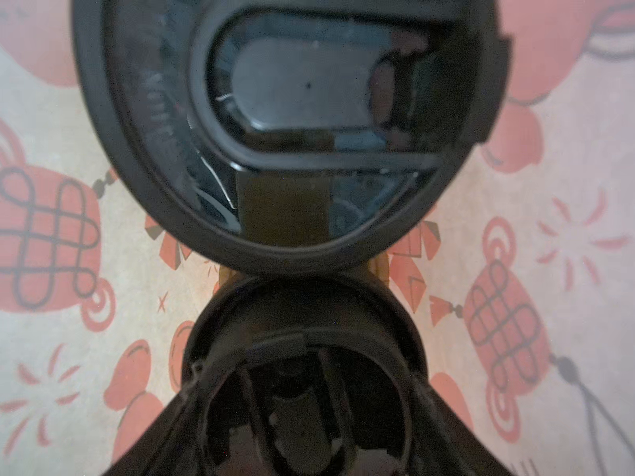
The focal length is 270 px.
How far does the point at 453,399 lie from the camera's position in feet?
0.61

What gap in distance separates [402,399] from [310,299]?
0.04 metres

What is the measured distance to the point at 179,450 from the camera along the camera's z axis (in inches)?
2.66

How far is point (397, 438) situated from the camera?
81 mm

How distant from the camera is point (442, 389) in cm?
18.6

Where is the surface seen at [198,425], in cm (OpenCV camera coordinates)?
(-3.4, 5.0, 7.7)

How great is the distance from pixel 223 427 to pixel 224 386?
1.2cm

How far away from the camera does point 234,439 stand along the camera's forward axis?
0.08 m

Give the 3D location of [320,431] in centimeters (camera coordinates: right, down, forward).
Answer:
(0.1, 5.2, 8.0)

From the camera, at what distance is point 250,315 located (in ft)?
0.27

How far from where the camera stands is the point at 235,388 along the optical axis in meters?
0.08

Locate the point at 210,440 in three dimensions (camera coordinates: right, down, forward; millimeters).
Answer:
(-31, 54, 77)

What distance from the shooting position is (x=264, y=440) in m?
0.08

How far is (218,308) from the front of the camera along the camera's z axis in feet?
0.29
